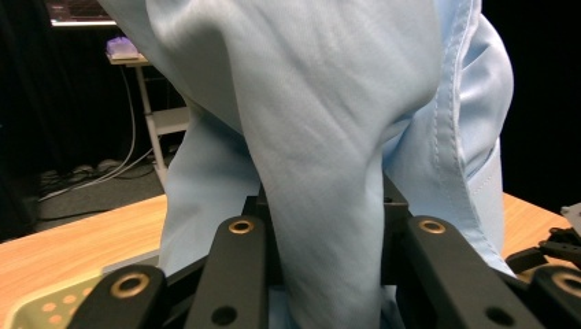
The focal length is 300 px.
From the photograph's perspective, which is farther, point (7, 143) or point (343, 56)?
point (7, 143)

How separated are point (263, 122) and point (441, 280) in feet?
0.157

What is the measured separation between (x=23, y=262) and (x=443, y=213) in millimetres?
517

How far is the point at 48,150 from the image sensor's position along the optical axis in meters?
1.670

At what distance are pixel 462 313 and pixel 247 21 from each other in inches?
2.64

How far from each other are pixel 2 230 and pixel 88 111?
30.58 inches

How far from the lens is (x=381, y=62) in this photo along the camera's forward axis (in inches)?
2.51

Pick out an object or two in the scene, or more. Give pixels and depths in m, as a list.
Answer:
- cloth (308, 137): 0.065 m
- basket (41, 309): 0.256 m

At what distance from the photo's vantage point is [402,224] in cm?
7.9

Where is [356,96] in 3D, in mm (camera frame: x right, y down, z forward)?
(14, -15, 64)

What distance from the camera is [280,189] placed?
0.069m

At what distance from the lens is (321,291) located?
0.074m

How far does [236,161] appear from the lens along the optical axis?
0.340ft

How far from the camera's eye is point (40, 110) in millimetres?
1584

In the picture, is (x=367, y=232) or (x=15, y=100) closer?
(x=367, y=232)

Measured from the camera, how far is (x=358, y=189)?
6.8cm

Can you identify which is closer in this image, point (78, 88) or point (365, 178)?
point (365, 178)

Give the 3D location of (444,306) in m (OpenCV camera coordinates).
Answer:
(0.028, 0.025, 0.053)
